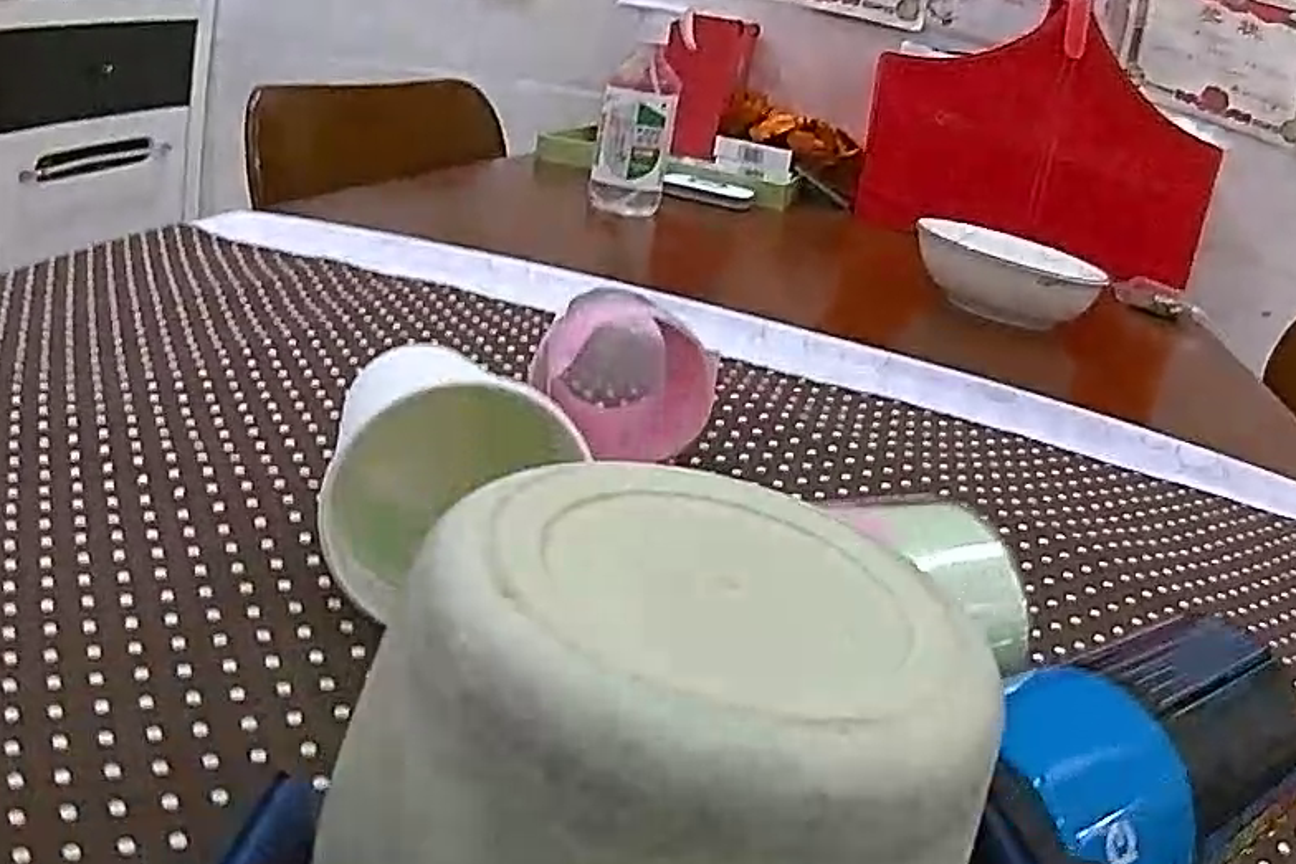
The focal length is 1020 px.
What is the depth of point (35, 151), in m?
1.217
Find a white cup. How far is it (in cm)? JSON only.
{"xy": [428, 423], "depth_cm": 25.8}
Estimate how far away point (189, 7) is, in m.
1.420
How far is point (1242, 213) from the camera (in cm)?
115.4
